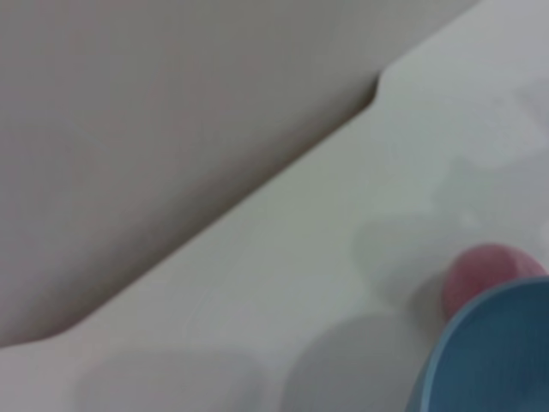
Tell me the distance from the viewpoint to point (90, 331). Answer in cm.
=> Approximately 32.8 centimeters.
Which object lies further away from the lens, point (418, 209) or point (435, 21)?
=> Point (435, 21).
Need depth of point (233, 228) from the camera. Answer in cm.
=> Approximately 37.8 centimeters.
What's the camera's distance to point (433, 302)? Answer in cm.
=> Approximately 33.9 centimeters.
